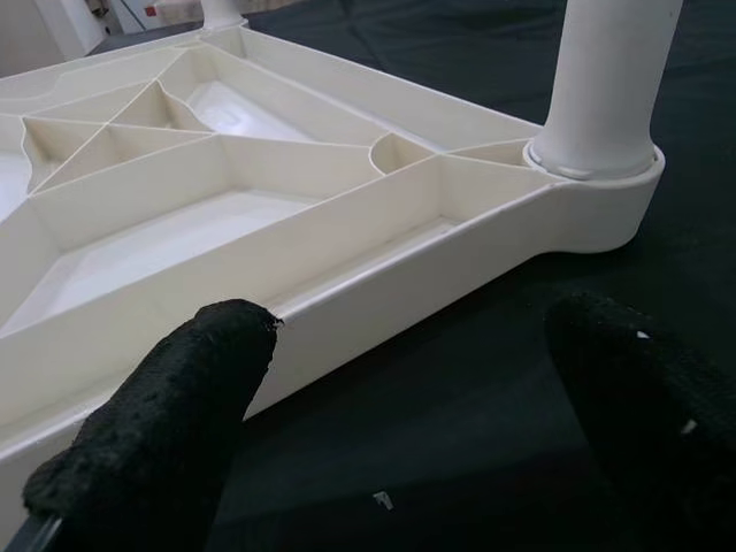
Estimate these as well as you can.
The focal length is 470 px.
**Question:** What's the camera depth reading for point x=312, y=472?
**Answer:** 0.135 m

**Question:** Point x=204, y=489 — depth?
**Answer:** 0.070 m

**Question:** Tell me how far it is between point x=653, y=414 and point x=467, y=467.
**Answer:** 0.074 m

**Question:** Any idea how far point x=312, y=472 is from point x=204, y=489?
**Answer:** 0.070 m

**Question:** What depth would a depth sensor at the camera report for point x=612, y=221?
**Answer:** 0.178 m

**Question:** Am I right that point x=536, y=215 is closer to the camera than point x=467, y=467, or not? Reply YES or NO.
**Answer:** NO

